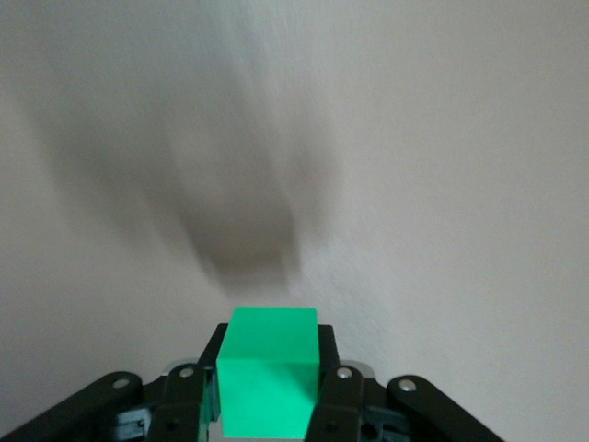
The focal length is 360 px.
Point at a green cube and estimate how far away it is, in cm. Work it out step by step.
Position in the image: (269, 354)
Opposite edges: (218, 373), (318, 373)
Size in pixels = 318 - 218 = 100 px
Physical size: about 3.2 cm
Distance from the camera = focal length * physical size / size in pixels = 360 * 3.2 / 100 = 11.5 cm
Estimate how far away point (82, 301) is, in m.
0.188
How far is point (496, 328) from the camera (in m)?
0.207
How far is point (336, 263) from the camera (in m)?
0.192
